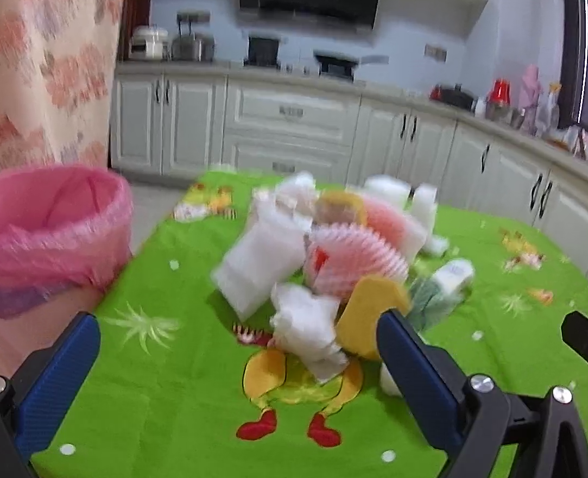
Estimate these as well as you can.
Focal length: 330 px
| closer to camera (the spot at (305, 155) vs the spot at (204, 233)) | The spot at (204, 233) |
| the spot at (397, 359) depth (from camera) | 0.1 meters |
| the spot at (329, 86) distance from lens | 1.7 meters |
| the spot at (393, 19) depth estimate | 1.9 meters |
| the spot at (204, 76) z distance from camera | 1.7 meters |
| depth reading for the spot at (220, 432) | 0.2 meters |
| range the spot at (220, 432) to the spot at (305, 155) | 1.8 meters |
